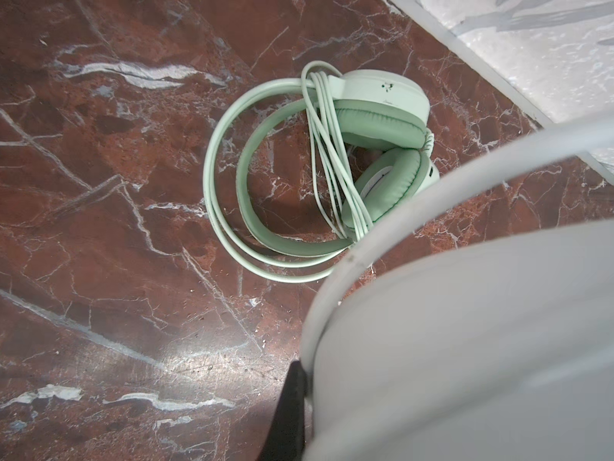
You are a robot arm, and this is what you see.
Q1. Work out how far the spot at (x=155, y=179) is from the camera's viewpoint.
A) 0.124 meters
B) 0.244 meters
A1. B)

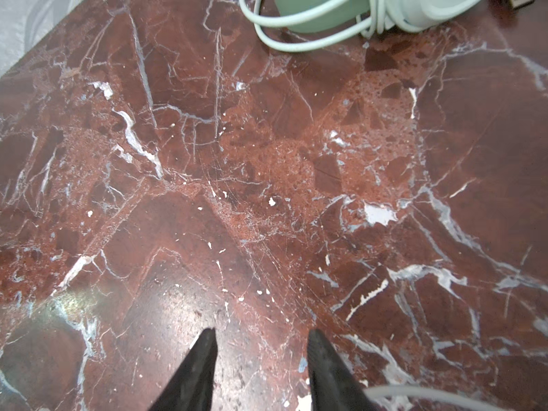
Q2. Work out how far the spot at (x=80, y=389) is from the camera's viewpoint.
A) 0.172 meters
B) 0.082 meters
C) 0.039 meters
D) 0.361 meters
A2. A)

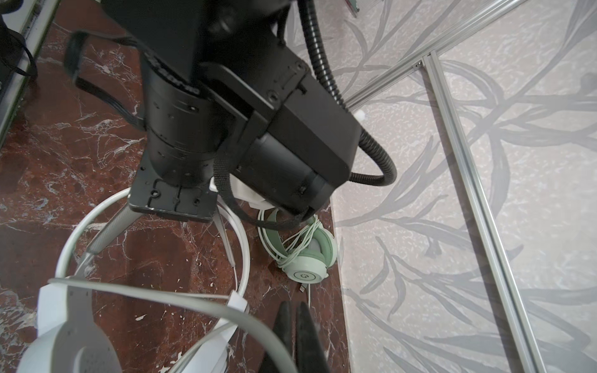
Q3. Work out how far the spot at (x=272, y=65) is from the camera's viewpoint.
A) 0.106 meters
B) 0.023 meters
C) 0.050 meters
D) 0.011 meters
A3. A)

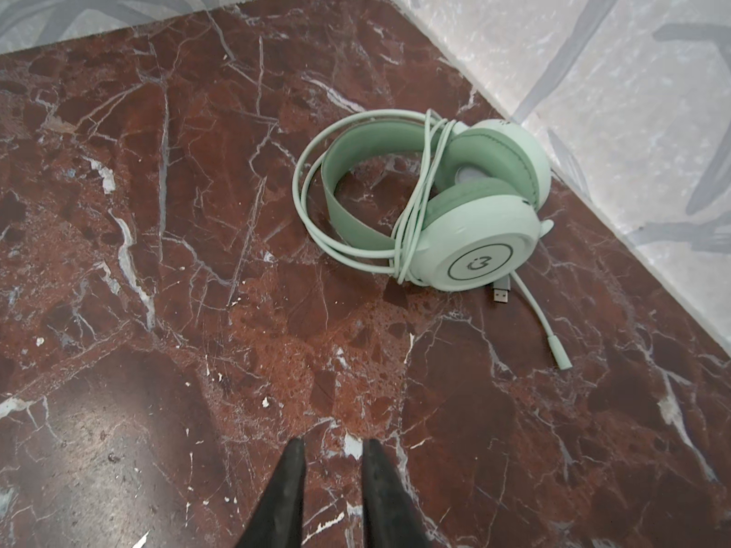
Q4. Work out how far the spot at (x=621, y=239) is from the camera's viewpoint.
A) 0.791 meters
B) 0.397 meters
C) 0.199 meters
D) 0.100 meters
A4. B)

